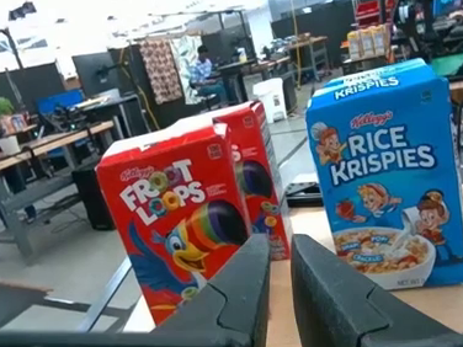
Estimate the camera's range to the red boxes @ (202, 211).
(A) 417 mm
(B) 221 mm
(B)

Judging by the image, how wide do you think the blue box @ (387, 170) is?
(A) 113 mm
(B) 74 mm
(B)

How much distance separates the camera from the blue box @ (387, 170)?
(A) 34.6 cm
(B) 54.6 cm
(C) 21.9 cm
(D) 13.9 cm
(C)

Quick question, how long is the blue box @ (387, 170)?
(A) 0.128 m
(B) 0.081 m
(A)

